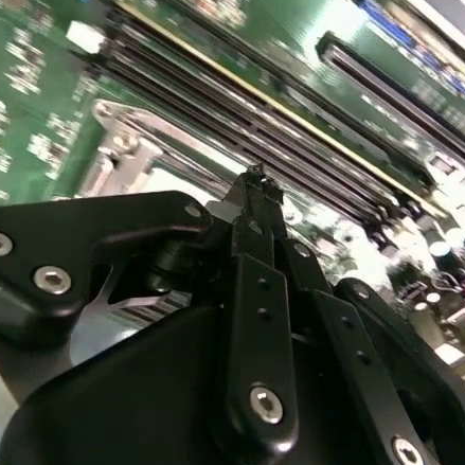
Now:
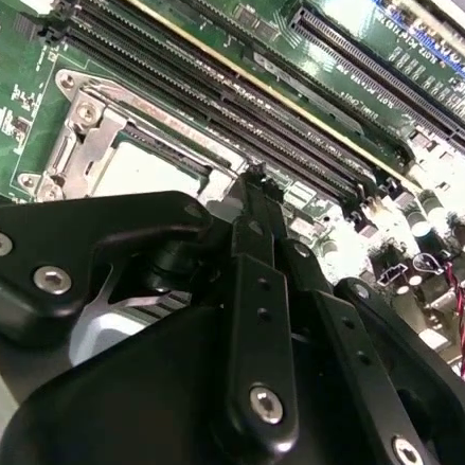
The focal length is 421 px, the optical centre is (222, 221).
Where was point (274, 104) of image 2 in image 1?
[302, 132]
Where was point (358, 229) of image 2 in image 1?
[380, 249]
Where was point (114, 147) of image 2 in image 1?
[147, 173]
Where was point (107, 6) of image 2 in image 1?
[148, 43]
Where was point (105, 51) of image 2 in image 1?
[141, 82]
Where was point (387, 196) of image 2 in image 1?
[407, 218]
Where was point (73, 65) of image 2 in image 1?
[111, 95]
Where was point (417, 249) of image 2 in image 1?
[435, 267]
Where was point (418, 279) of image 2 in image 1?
[436, 296]
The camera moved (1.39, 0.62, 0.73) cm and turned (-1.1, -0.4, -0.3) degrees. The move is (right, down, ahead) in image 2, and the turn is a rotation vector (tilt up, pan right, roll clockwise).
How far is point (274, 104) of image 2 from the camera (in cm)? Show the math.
Same point in image 1: (302, 132)
Lens distortion: small
With the camera's turn undone = (302, 132) rotated by (1.1, 0.4, 0.3) degrees = (306, 124)
Disparity in x = 306 - 274 = 32 px
Pixels from centre = 306 - 222 = 84 px
Depth = (focal length * move right - pixels from centre * move ahead) / disparity = (421 * 1.39 - 84 * 0.73) / 32 = (585.19 - 61.32) / 32 = 523.87 / 32 = 16.4 cm
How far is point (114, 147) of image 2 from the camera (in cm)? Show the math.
Same point in image 1: (147, 173)
Lens distortion: small
With the camera's turn undone = (147, 173) rotated by (1.1, 0.4, 0.3) degrees = (150, 164)
Disparity in x = 150 - 114 = 36 px
Pixels from centre = 150 - 222 = -72 px
Depth = (focal length * move right - pixels from centre * move ahead) / disparity = (421 * 1.39 - (-72) * 0.73) / 36 = (585.19 - (-52.56)) / 36 = 637.75 / 36 = 17.7 cm
